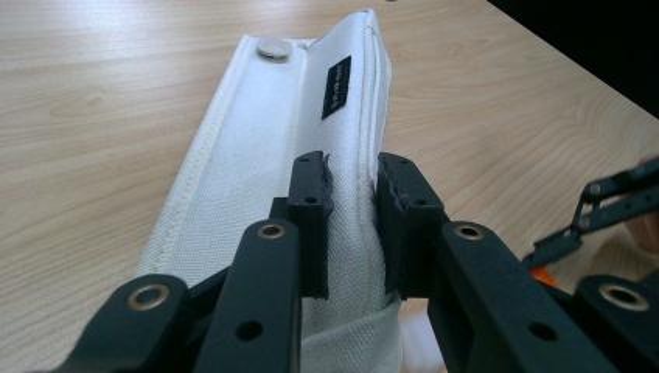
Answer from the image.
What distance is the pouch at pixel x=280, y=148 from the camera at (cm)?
The camera is 20.7 centimetres from the pouch at pixel x=280, y=148.

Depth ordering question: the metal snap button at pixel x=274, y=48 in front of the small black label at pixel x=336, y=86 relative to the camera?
no

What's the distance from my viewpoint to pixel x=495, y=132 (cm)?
Maybe 32.3 centimetres.

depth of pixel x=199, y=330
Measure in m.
Close to 0.063 metres.

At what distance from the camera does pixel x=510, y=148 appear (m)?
Roughly 0.314 metres from the viewpoint.

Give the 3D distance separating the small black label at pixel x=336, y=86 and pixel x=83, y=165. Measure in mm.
Looks like 141 millimetres.

